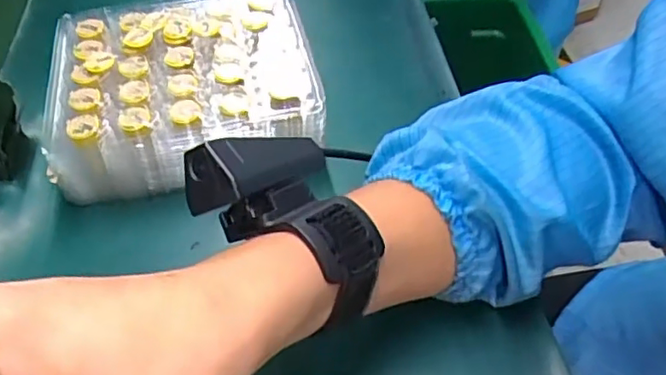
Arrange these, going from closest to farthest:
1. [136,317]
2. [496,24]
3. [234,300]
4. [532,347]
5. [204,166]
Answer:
1. [136,317]
2. [234,300]
3. [204,166]
4. [532,347]
5. [496,24]

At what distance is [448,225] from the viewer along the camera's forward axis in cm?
29.0

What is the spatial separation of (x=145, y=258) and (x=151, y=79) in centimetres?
11.4

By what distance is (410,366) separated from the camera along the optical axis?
1.077 ft

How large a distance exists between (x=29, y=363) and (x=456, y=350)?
22.1 centimetres

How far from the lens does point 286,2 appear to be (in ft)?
1.43

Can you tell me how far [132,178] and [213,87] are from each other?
77 millimetres

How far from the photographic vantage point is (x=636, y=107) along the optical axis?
12.06 inches

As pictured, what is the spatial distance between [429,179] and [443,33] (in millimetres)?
530

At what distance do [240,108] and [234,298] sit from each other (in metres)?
0.17

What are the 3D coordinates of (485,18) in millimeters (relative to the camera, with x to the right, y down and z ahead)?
(192, -216, 770)

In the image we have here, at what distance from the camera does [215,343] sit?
20.7 centimetres

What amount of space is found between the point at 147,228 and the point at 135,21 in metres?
0.15

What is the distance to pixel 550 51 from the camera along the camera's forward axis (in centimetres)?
86.9

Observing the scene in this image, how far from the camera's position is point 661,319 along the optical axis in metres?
0.48

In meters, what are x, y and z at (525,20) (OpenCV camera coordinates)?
(0.248, -0.219, 0.790)

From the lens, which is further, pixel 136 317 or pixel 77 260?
pixel 77 260

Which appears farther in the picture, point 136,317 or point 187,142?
point 187,142

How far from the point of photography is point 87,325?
190 mm

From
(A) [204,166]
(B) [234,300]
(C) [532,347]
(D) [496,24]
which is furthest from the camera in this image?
(D) [496,24]

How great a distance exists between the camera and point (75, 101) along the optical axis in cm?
36.2

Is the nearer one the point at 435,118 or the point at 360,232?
the point at 360,232

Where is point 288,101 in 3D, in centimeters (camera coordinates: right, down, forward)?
(-2.8, -5.3, 36.2)
